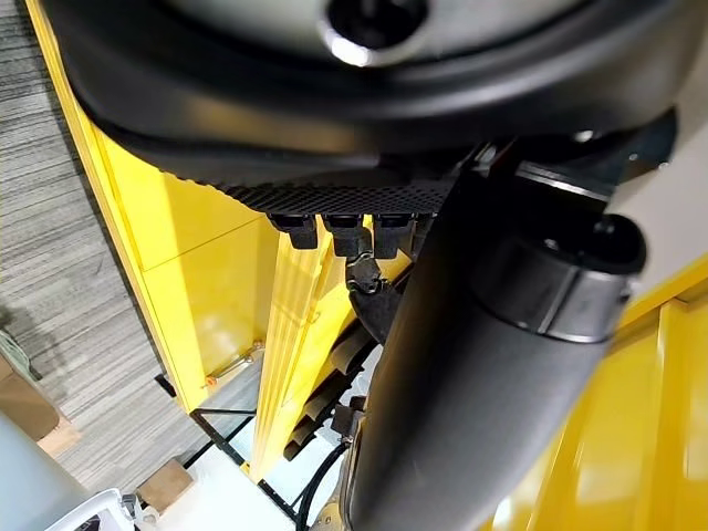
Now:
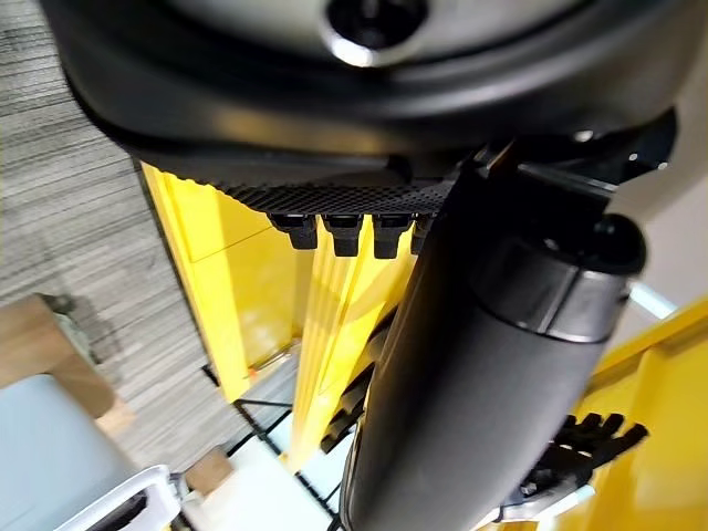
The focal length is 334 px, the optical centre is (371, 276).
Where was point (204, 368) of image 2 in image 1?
[157, 378]
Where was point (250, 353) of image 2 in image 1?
[208, 361]
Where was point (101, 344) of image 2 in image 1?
[42, 358]
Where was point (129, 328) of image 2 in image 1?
[74, 339]
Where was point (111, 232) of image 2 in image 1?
[51, 239]
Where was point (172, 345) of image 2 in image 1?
[121, 356]
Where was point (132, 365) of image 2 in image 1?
[77, 379]
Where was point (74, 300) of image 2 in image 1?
[11, 313]
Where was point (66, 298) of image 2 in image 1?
[2, 311]
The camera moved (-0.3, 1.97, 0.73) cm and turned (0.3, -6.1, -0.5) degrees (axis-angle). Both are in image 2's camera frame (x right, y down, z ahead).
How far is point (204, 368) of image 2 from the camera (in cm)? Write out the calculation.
Match in image 1: (157, 378)
Lens distortion: small
Without the rotation = (157, 378) rotated by (-0.3, 6.1, 0.5) degrees = (203, 372)
Disparity in y = 372 − 368 = 4 px, too small to triangulate
Estimated depth ≈ 137.6 cm
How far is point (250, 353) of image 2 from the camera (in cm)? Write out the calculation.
Match in image 1: (208, 361)
Lens distortion: small
Without the rotation = (208, 361) rotated by (-0.3, 6.1, 0.5) degrees = (249, 358)
Disparity in y = 358 − 353 = 5 px, too small to triangulate
Estimated depth ≈ 117.8 cm
